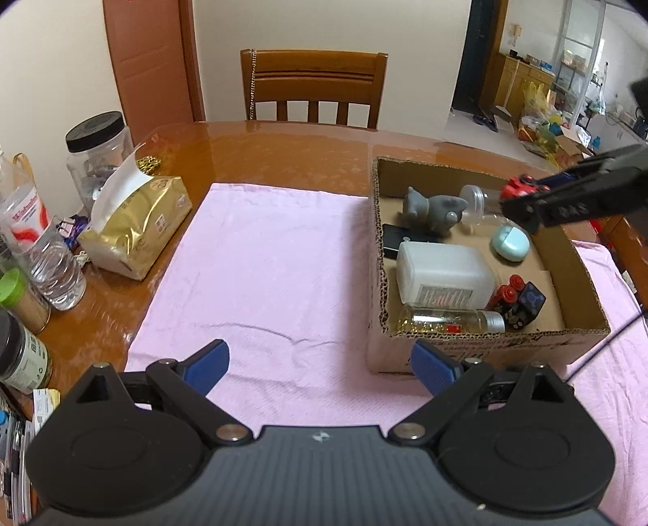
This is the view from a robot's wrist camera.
1. Distance of the surface at 326,145 from the lens? Give it in centimetres. Round it. Tell me briefly.
About 50 centimetres.
2. From the camera, how far is the surface at 140,221? Give it in centimetres. Round it. Tell me briefly.
Estimated at 29 centimetres.
3. Out of the surface at 291,46 and the surface at 478,66, which one is the farther away? Answer in a sentence.
The surface at 478,66 is further away.
4. How far from the surface at 157,178 is the surface at 326,145? Give it in centimetres. Round it. Answer in a sentence.
That's roughly 30 centimetres.
5. Distance of the surface at 400,234 from the lens? Give it in centimetres. Round it. Tell me briefly.
Somewhere near 33 centimetres.
